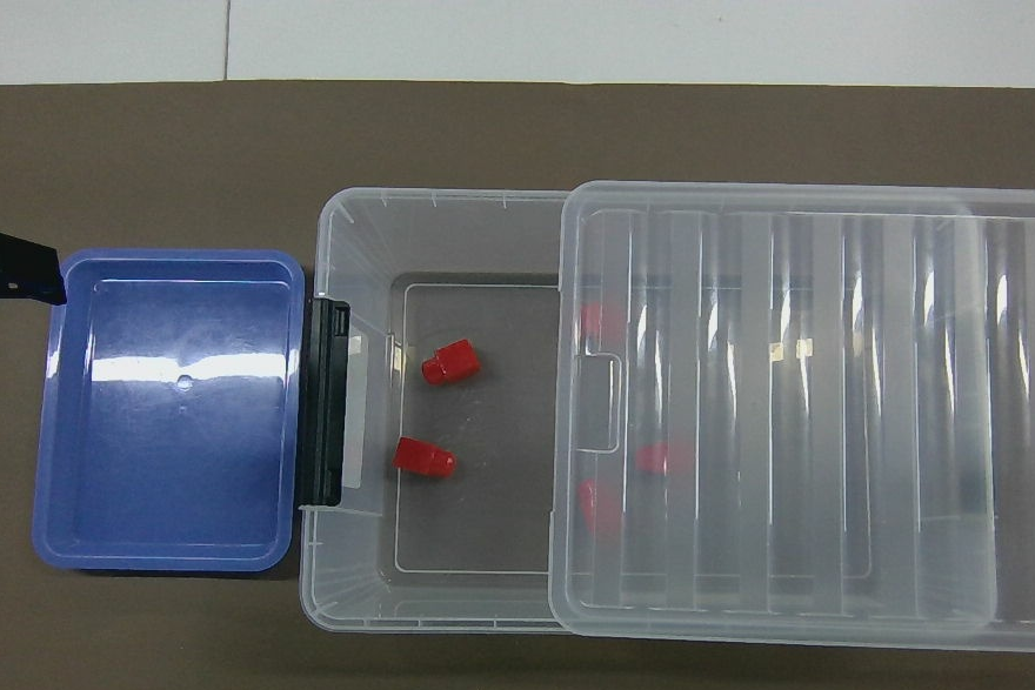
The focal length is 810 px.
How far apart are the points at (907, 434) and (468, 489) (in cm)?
42.8
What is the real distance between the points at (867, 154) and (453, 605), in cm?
66.6
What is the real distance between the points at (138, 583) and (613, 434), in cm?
53.0
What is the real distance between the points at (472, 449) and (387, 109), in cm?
39.0
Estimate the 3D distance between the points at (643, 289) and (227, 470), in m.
0.475
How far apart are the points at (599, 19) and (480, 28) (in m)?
0.135
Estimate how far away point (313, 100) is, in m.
0.894
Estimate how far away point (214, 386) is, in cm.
85.5
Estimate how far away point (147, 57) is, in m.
0.908
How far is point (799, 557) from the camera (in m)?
0.663
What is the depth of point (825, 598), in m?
0.662
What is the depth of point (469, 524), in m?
0.844
